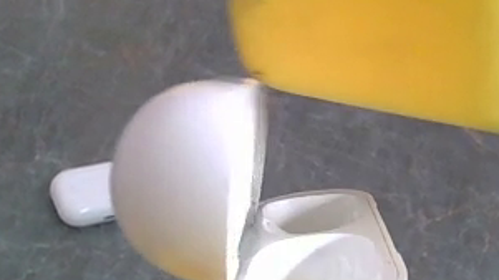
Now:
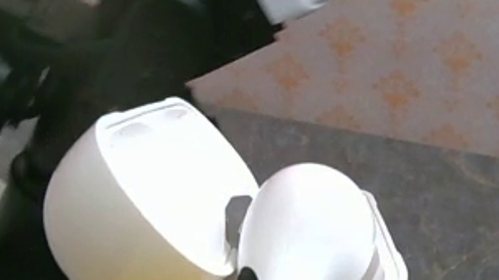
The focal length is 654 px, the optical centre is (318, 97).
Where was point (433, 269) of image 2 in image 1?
[418, 215]
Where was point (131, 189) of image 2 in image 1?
moved
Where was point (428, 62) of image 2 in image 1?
hidden
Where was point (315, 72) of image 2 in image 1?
out of view
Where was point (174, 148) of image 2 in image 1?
moved
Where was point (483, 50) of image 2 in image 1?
out of view
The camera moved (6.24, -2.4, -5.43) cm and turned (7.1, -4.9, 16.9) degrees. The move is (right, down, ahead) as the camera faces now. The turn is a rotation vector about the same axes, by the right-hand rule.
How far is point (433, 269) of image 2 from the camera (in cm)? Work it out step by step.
Same point in image 1: (418, 215)
Lens distortion: small
With the camera's turn undone = (418, 215) rotated by (-7.1, 4.9, -16.9) degrees = (523, 258)
Shift in x = 523 − 433 = 90 px
Pixels from centre = 523 − 318 = 205 px
Depth = (focal length × move right − pixels from centre × move ahead) / shift = (654 × 6.24 − 205 × (-5.43)) / 90 = (4080.96 − (-1113.15)) / 90 = 5194.11 / 90 = 57.7 cm
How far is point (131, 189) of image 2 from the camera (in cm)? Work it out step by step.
Same point in image 1: it moved, so can't triangulate
Depth by eye ≈ 6.1 cm
